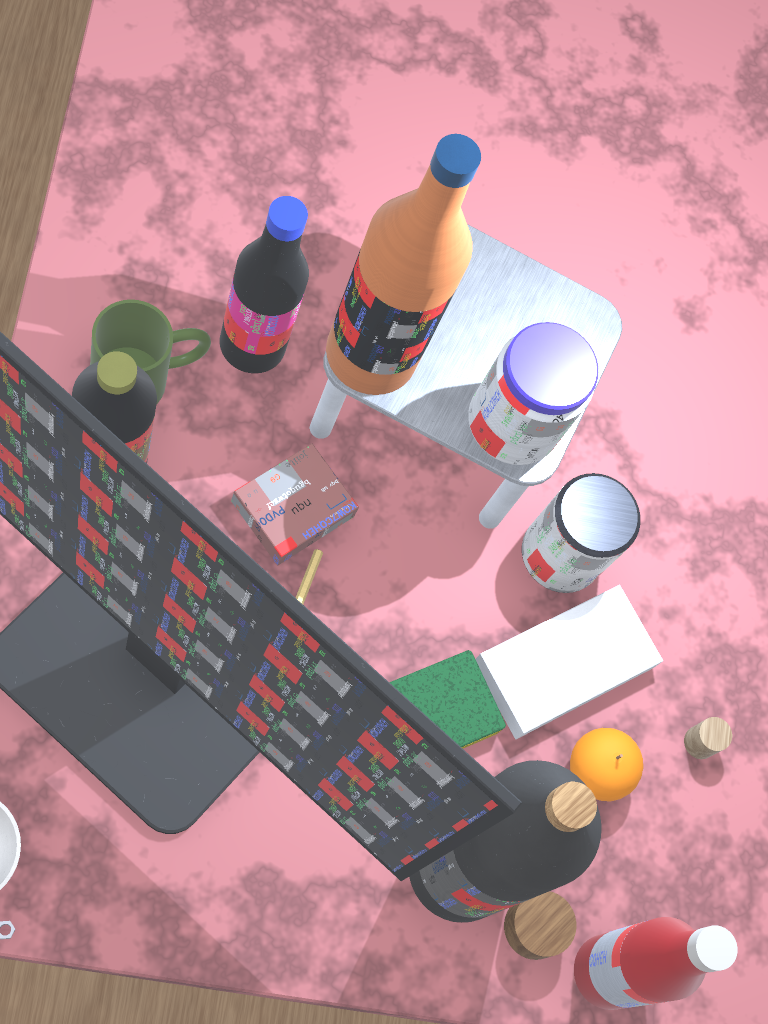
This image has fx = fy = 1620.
Input: Estimate depth: the cylinder near (540, 926).
Output: I'd estimate 1.3 m.
Input: Can you tell how far the bottle near (650, 962) is from the camera?
Output: It's about 1.2 m away.
Input: depth from camera for the spot at (69, 475)
Output: It's roughly 1.0 m from the lens.
Input: What distance is the spot at (511, 280) from the camera at?
Output: Estimated at 1.4 m.
